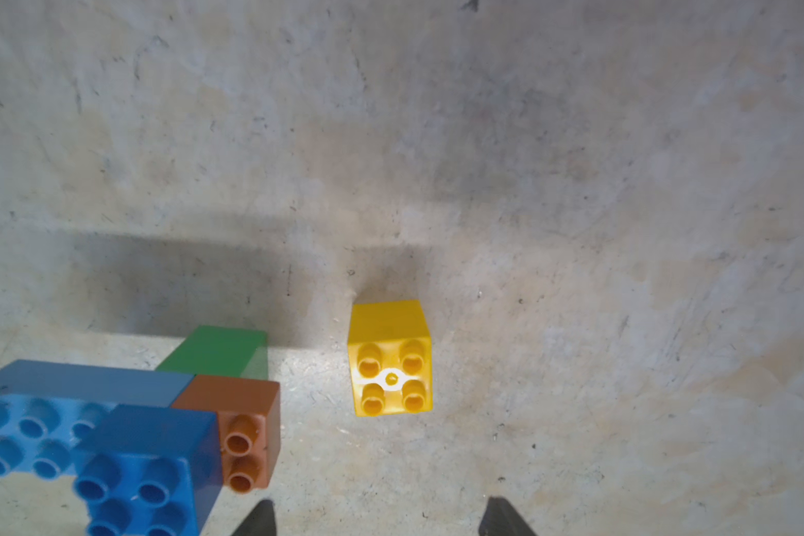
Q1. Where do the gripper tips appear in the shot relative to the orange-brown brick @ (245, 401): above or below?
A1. Below.

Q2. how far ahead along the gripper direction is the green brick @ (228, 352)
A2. 6.3 cm.

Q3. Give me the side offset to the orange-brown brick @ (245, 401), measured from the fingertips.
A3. 5.1 cm to the left.

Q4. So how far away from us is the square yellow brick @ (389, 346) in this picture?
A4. 13.1 cm.

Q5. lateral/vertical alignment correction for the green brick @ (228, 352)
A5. 6.9 cm to the left, then 0.5 cm up.

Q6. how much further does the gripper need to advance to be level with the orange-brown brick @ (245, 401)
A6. 3.3 cm.

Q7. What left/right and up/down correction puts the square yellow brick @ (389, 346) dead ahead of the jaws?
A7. 0.0 cm to the right, then 1.8 cm up.

